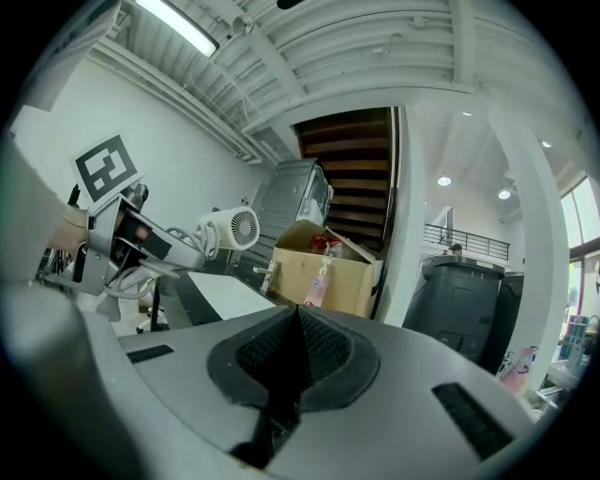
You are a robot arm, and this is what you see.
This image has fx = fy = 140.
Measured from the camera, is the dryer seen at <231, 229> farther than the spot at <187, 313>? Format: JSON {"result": false}
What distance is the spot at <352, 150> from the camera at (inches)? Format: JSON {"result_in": 62.7}
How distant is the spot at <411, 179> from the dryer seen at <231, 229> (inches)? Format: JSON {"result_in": 41.1}
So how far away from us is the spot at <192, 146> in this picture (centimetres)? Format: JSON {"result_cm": 173.8}
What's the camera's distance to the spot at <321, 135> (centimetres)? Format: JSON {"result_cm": 167.1}
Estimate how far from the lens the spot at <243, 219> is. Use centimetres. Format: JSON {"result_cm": 21.4}
